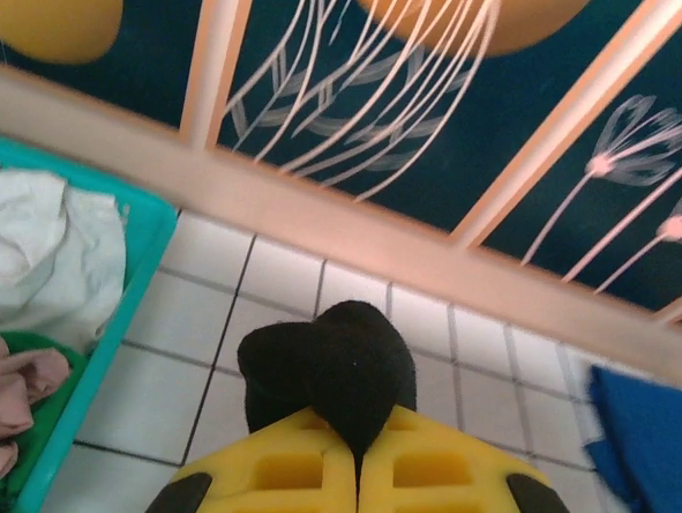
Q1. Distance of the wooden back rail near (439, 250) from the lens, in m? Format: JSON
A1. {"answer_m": 0.605}

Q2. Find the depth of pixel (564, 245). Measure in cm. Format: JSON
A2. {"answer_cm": 58.2}

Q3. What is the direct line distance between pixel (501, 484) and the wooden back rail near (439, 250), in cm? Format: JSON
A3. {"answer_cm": 55.6}

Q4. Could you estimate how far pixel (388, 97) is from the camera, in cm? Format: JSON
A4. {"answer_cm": 46.1}

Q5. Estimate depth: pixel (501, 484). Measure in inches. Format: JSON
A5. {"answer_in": 2.4}

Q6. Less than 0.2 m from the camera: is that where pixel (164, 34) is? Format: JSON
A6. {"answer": false}

